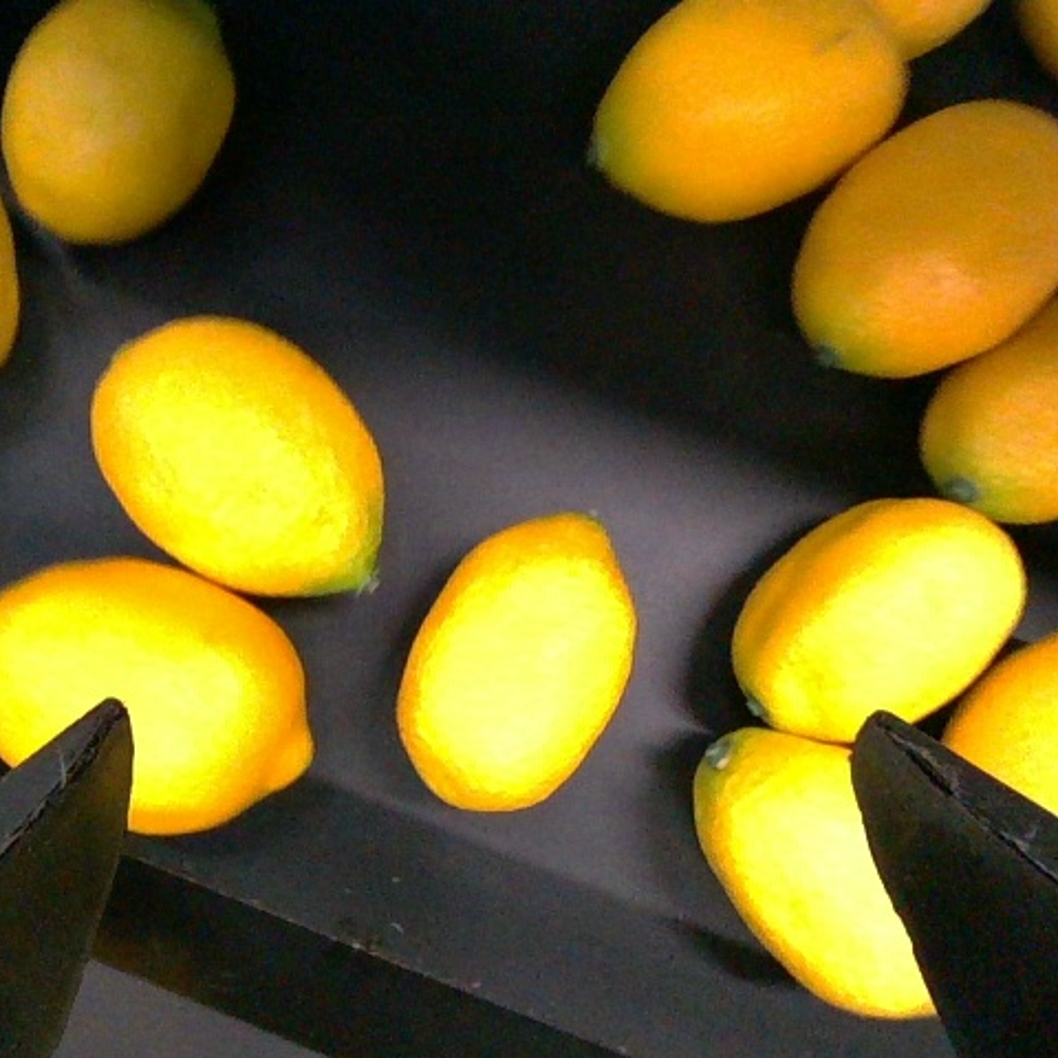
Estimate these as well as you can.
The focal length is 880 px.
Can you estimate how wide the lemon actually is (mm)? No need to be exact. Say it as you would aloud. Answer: fifty-two millimetres
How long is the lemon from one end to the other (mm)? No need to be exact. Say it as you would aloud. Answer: eighty millimetres
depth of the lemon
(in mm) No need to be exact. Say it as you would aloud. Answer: two hundred nine millimetres
